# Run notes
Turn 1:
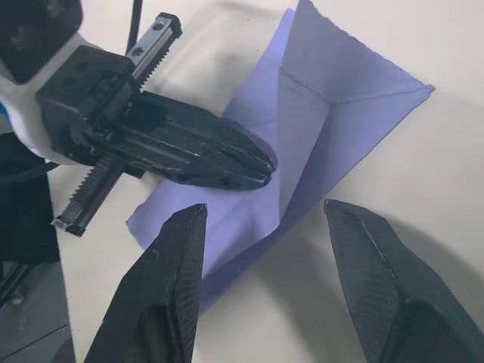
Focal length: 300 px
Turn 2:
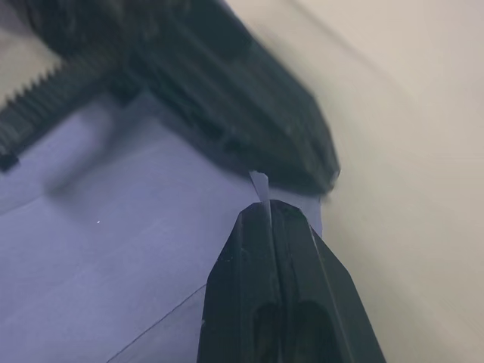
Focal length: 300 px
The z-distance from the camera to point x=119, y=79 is 0.08 metres.
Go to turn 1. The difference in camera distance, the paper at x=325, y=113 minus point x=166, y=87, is -0.09 metres.
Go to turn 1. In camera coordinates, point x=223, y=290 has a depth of 0.13 metres.
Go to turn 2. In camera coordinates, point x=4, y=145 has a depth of 0.07 metres.
